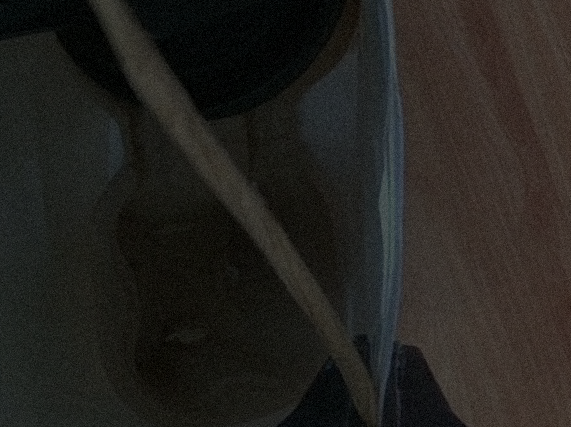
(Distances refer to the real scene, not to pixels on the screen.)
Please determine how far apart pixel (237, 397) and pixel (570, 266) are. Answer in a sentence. The 3D distance between pixel (237, 397) and pixel (570, 266) comes to 6.5 inches.
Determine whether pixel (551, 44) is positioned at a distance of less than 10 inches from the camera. Nope.
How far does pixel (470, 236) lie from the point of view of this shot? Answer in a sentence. The estimated depth of pixel (470, 236) from the camera is 14.9 inches.
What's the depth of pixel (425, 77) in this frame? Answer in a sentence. Pixel (425, 77) sits 14.8 inches from the camera.
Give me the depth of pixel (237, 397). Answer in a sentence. The distance from the camera to pixel (237, 397) is 13.3 inches.
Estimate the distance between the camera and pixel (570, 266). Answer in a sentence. Pixel (570, 266) has a depth from the camera of 14.9 inches.
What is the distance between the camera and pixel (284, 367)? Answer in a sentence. As far as I can tell, pixel (284, 367) is 13.5 inches from the camera.
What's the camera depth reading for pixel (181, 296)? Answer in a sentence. Pixel (181, 296) is at a depth of 13.5 inches.
